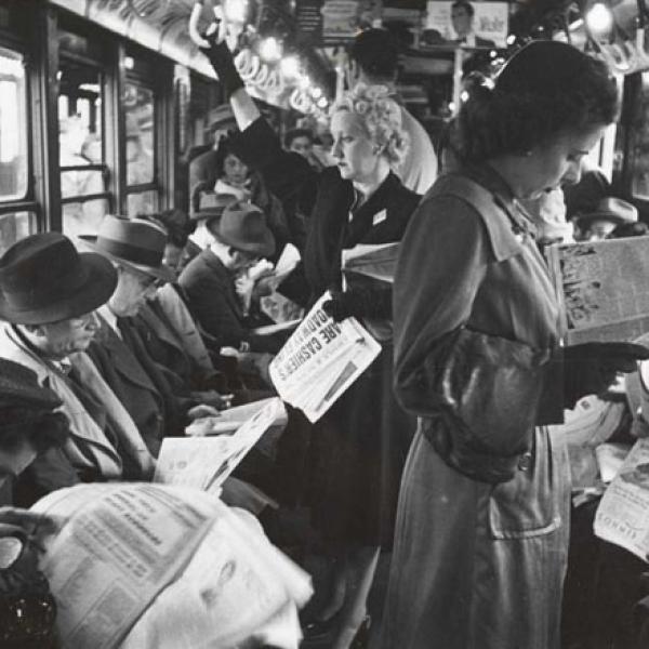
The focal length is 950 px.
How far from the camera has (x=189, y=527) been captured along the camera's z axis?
4.15 feet

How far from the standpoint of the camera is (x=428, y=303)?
1.48 meters

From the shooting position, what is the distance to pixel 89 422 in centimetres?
255

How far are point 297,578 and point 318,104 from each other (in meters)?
18.5

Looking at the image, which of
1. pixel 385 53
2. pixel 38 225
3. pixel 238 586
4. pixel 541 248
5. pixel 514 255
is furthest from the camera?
pixel 38 225

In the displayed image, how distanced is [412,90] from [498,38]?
1453 centimetres

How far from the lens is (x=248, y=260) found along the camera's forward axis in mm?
4828

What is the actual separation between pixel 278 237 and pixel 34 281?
130 inches

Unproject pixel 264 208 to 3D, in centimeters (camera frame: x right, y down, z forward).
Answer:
(-38, -74, 605)

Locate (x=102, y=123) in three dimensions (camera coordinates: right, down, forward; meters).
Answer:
(-1.29, -1.17, 5.51)

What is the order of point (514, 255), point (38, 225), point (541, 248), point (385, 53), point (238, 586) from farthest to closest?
point (38, 225) > point (385, 53) > point (541, 248) > point (514, 255) > point (238, 586)

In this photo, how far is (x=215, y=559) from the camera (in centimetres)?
123

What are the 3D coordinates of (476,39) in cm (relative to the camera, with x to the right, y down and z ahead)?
(160, -300, 997)

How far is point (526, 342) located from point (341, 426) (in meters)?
1.25

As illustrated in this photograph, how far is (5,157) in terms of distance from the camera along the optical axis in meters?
3.99

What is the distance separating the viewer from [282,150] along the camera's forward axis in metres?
3.09

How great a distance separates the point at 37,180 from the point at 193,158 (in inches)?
115

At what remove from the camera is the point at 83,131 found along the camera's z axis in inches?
202

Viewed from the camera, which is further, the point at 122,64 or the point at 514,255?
the point at 122,64

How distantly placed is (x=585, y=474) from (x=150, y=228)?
67.8 inches

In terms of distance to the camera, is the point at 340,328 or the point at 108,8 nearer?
the point at 340,328

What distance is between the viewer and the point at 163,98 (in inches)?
281

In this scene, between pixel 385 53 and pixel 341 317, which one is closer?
pixel 341 317
